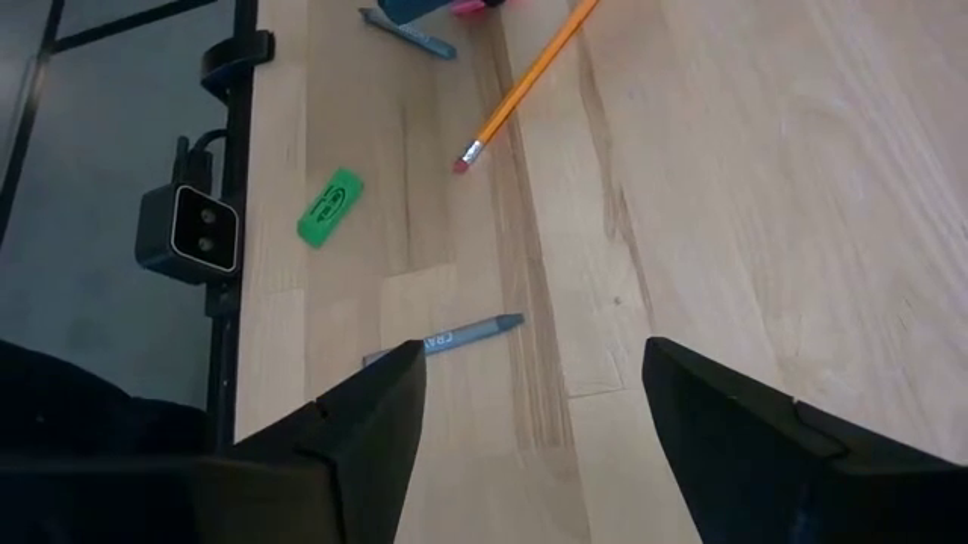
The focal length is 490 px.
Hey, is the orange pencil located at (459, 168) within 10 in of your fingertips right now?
Yes
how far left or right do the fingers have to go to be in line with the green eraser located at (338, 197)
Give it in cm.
10.0 cm left
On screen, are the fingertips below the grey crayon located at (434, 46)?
Yes
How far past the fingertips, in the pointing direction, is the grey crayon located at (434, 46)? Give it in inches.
About 9.7 in
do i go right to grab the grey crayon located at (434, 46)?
No
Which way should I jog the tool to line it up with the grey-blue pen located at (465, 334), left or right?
Left
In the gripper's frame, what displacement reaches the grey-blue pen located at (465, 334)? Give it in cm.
2.1 cm left, 6.1 cm down, 12.7 cm forward
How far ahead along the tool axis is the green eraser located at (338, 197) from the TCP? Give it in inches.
About 7.7 in
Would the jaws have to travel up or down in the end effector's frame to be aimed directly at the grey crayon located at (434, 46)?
Up
